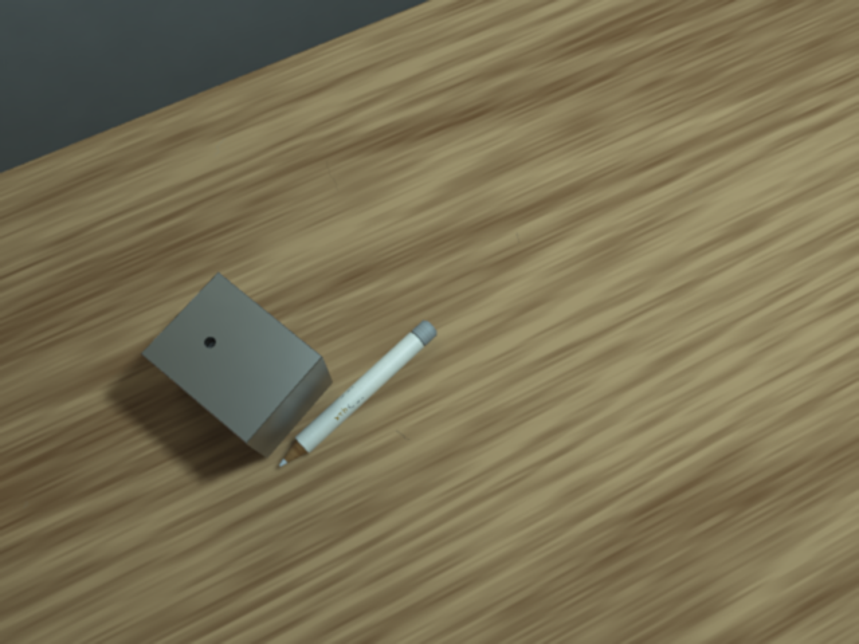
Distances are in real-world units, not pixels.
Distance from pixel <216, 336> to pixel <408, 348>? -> 3.9 inches
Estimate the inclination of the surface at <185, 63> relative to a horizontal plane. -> 90°
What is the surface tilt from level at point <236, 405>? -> 0°
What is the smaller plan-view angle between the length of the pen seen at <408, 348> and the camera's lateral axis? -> 44°
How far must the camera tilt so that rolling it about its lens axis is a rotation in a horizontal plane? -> 16°
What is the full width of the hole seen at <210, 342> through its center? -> 0.2 inches
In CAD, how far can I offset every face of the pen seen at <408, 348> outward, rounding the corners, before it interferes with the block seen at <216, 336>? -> 0.2 inches
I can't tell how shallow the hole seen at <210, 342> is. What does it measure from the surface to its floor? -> 0.3 inches
